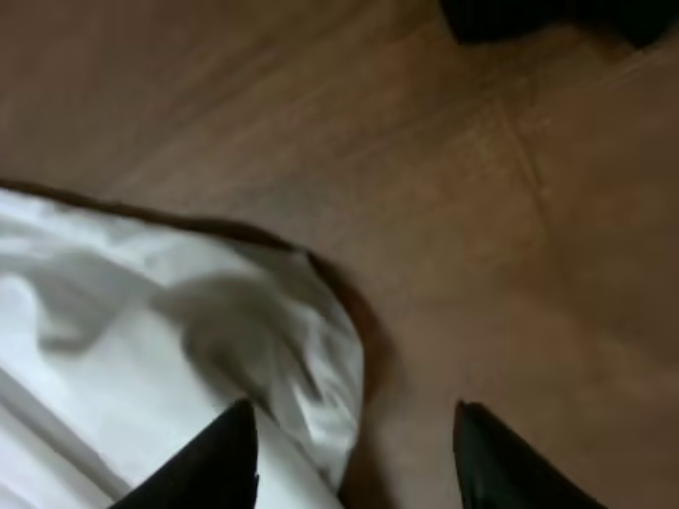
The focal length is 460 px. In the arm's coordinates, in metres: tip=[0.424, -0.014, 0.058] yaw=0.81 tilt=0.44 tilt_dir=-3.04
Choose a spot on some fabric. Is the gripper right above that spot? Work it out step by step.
Fabric: pixel (38, 283)
Going straight down, the gripper lands at: (433, 328)
Gap right in the picture: about -0.180 m
Gap up in the picture: about 0.004 m
Picture right, in the arm's axes = (cos(yaw), sin(yaw)) = (cos(0.81), sin(0.81)) = (0.689, 0.724)
Picture up, in the arm's axes = (-sin(yaw), cos(yaw)) = (-0.724, 0.689)
Move = gap right * picture right + gap up * picture up = -0.180 * (0.689, 0.724) + 0.004 * (-0.724, 0.689) = (-0.127, -0.128) m
Target = tip + move = (0.424, -0.014) + (-0.127, -0.128) = (0.297, -0.142) m
Length of the move = sqrt((-0.127)^2 + (-0.128)^2) = 0.180 m
Lined up (within 0.02 m)? 0.180 >= 0.02, so no
